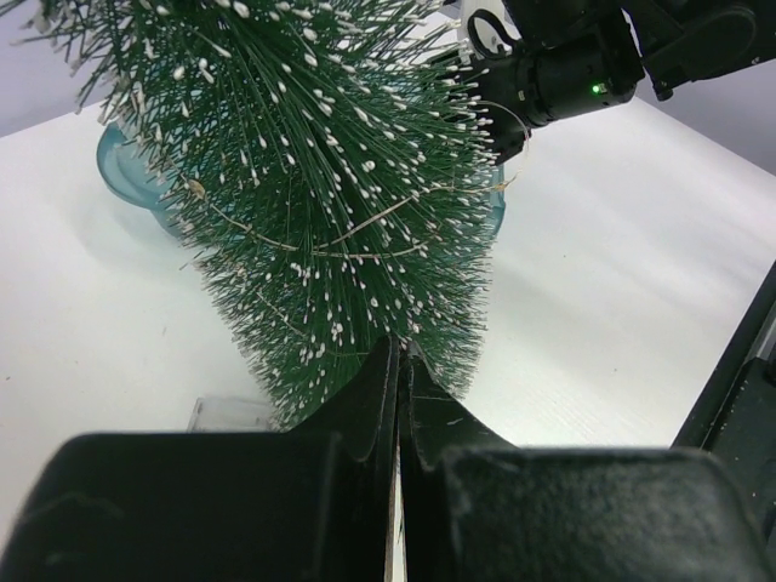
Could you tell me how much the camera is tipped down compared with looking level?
Roughly 55°.
